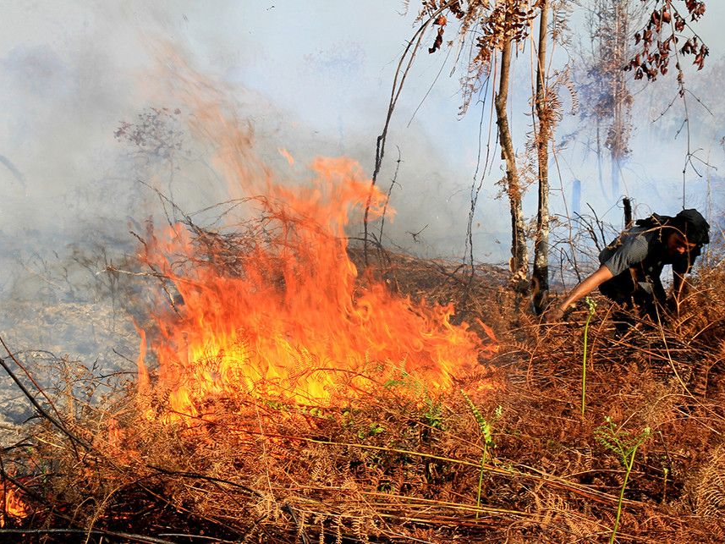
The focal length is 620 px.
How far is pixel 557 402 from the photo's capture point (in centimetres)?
371

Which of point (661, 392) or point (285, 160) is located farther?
point (285, 160)

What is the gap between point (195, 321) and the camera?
4.35 meters

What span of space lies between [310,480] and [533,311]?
368 centimetres

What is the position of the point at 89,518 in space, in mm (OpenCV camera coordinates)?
(-1071, 965, 2449)

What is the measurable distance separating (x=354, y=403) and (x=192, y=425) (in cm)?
86

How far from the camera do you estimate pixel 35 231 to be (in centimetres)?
786

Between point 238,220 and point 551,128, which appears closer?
point 551,128

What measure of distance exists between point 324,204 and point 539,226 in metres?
2.06

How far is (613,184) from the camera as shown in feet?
44.8

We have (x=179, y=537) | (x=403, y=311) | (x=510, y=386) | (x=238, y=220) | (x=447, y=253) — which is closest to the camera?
(x=179, y=537)

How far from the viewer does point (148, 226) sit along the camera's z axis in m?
7.15

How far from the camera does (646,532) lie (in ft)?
8.27

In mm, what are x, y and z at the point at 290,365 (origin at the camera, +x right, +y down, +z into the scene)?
(-467, 604, 4038)

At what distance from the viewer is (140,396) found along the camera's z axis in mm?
3320

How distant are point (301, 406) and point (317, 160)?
2788 mm

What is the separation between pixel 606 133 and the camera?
1489 centimetres

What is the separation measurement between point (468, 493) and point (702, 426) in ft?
4.43

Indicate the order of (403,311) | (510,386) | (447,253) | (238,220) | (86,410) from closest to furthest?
(86,410), (510,386), (403,311), (238,220), (447,253)

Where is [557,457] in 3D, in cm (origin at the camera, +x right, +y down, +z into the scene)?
(97, 92, 308)

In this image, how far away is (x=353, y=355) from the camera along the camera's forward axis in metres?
4.38

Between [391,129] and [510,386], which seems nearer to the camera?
[510,386]

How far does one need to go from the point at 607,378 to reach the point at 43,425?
127 inches
